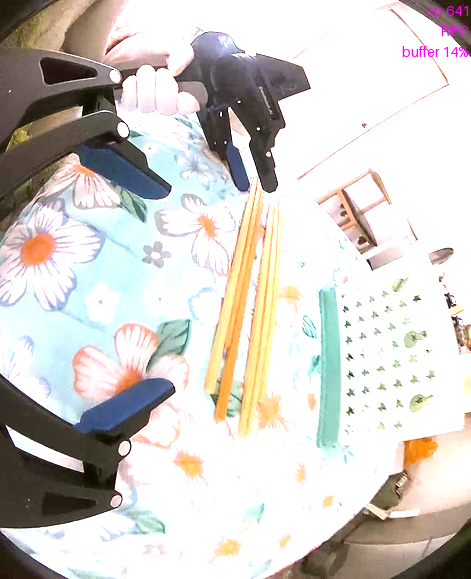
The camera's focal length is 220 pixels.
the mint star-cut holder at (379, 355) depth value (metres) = 0.17
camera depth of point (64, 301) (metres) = 0.09
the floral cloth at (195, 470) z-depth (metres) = 0.09
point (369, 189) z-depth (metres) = 1.40
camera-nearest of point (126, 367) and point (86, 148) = point (86, 148)
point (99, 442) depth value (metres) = 0.05
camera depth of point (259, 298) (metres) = 0.18
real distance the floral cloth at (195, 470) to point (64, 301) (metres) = 0.11
